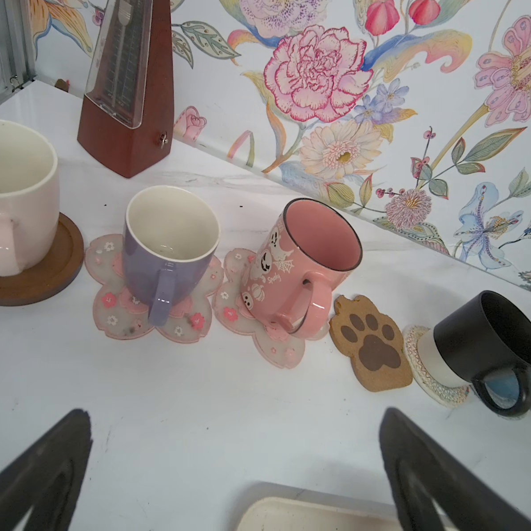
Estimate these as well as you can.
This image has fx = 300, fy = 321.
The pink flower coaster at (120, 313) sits 23 cm from the gripper's fingertips.
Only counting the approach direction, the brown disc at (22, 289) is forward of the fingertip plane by 17 cm.
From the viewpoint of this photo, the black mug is 33 cm away.
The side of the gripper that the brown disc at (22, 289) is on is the left.
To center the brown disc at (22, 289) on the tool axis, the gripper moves 19 cm left and 6 cm down.
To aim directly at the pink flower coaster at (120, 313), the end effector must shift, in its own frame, down.
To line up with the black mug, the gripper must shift right.
